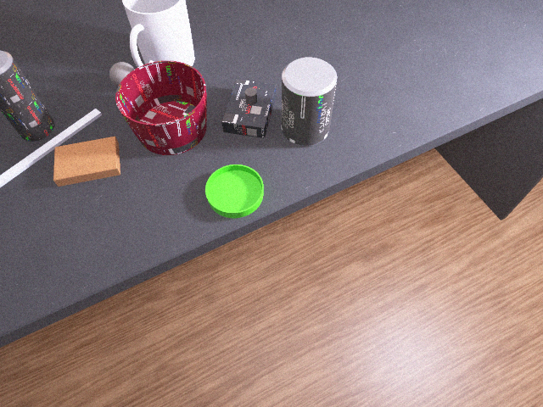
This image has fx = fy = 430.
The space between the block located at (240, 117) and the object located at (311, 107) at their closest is 21mm.
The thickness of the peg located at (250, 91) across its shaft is 18mm.
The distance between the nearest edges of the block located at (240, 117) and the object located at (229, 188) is 66mm.
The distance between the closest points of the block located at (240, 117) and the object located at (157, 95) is 24mm.
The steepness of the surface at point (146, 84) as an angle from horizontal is 83°.
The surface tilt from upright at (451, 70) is 90°.
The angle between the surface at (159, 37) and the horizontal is 89°.
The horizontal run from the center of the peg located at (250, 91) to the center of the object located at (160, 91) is 128mm.
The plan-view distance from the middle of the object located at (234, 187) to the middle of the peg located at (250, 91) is 157mm.
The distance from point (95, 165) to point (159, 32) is 225mm.
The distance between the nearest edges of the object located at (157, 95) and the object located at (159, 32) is 34mm.
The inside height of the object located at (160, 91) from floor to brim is 72mm.
